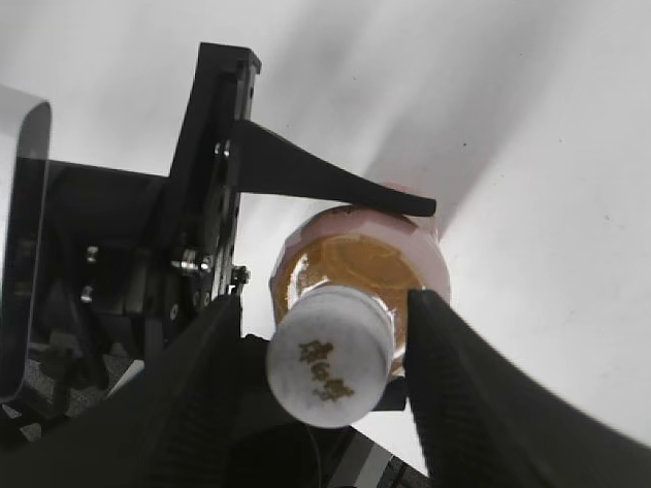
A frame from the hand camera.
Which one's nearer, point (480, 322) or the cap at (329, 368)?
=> cap at (329, 368)
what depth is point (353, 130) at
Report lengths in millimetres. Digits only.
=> 328
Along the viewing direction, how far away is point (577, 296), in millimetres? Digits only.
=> 316
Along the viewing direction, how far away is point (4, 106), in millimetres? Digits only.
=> 109
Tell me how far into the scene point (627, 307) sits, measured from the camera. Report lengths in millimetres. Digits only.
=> 311
